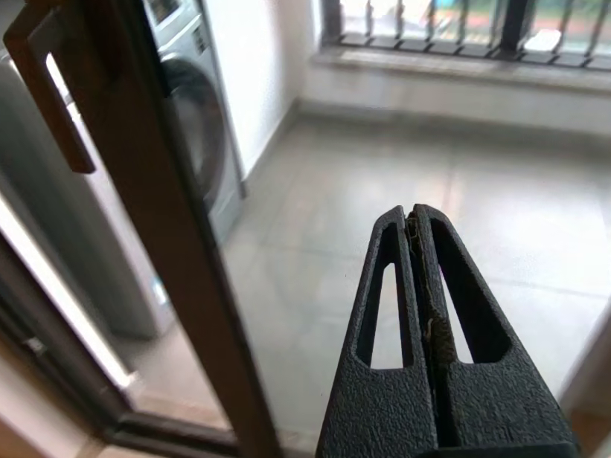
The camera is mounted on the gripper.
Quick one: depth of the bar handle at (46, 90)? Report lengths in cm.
41.1
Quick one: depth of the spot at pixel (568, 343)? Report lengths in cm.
124.6
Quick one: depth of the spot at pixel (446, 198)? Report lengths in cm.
167.4
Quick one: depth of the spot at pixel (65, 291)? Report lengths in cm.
107.7
